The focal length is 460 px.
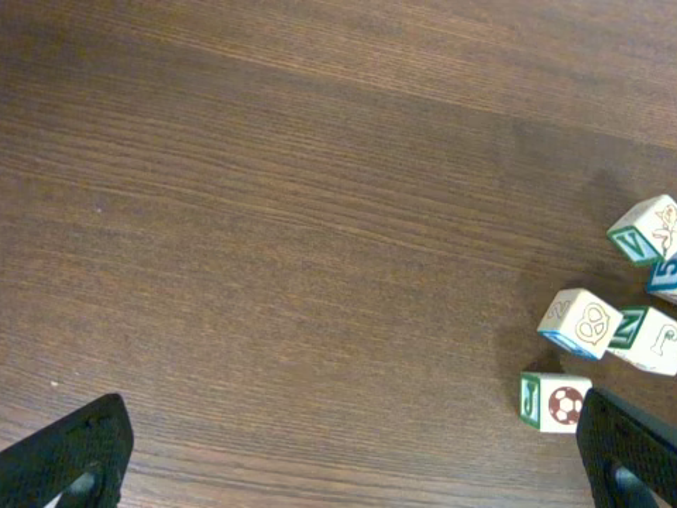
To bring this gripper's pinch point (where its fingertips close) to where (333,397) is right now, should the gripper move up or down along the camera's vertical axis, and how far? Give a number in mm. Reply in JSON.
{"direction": "down", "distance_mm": 54}

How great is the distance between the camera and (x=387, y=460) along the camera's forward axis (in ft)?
0.908

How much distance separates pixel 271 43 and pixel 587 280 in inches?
10.50

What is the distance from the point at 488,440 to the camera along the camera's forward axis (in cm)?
27.9

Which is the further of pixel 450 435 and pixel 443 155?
pixel 443 155

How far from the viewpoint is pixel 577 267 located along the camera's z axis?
0.968 feet

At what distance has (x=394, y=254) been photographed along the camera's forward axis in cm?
29.6

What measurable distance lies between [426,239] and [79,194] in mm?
225

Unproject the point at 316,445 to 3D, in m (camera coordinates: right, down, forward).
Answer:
(-0.013, 0.116, 0.278)

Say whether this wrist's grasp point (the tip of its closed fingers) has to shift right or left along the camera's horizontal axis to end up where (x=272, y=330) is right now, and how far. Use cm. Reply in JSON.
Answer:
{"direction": "left", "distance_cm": 4.4}

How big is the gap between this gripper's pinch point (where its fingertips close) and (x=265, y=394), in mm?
200

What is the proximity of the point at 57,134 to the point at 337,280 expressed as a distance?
207mm

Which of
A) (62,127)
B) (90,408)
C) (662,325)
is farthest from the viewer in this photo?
(62,127)

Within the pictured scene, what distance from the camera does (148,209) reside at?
29.9 centimetres

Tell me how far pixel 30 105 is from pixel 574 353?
1.279 ft

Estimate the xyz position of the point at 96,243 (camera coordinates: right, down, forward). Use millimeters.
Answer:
(-153, -7, 295)

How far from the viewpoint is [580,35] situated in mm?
320

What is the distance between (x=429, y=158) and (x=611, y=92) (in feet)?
0.465

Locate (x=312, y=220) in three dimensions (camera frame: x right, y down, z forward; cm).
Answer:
(-1.7, -2.1, 29.8)

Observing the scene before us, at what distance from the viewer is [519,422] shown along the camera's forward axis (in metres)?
0.280

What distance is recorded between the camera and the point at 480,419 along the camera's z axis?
0.921ft

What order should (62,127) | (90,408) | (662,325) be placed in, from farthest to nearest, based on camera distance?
(62,127) > (662,325) > (90,408)

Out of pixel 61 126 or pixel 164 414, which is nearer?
pixel 164 414

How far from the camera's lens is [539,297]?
0.292 metres

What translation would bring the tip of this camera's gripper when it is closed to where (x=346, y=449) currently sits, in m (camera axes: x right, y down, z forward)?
(0.002, 0.085, 0.183)

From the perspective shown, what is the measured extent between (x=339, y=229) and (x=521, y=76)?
168mm
